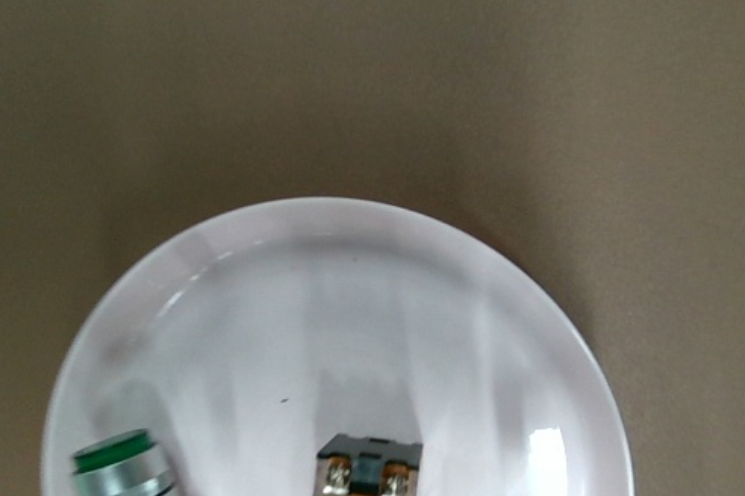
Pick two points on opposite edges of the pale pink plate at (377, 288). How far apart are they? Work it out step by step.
Physical size ≈ 17.7 cm
Opposite edges: (44, 431), (624, 431)
Apparent size = 624 − 44 = 580 px
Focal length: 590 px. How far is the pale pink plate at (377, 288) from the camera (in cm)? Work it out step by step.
Distance from the camera = focal length × physical size / apparent size = 590 × 17.7 / 580 = 18.0 cm
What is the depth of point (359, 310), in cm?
18.4
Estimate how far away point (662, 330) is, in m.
0.184
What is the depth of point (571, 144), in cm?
18.1
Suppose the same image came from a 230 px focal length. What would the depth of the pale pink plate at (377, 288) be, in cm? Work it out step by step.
Distance from the camera = focal length × physical size / apparent size = 230 × 17.7 / 580 = 7.0 cm
